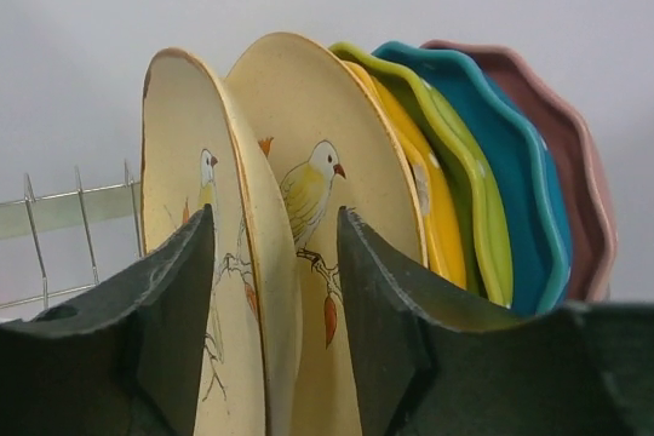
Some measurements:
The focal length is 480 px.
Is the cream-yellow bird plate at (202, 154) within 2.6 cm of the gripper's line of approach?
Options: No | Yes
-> No
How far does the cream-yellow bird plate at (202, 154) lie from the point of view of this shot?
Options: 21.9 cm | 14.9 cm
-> 21.9 cm
